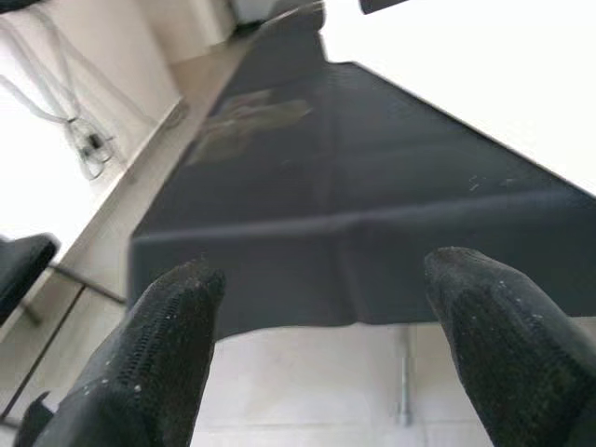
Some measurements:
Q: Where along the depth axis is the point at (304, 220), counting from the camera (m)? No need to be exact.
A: Approx. 0.27 m.
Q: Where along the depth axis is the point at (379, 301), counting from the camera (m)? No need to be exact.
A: Approx. 0.29 m.
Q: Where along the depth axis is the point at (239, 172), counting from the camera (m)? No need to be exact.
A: Approx. 0.33 m.
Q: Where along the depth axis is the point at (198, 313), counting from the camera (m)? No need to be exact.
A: Approx. 0.08 m.
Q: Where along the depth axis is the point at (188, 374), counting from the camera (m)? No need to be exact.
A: Approx. 0.07 m.
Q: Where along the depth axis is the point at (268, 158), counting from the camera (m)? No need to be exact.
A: Approx. 0.34 m.
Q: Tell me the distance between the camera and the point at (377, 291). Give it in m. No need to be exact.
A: Approx. 0.28 m.
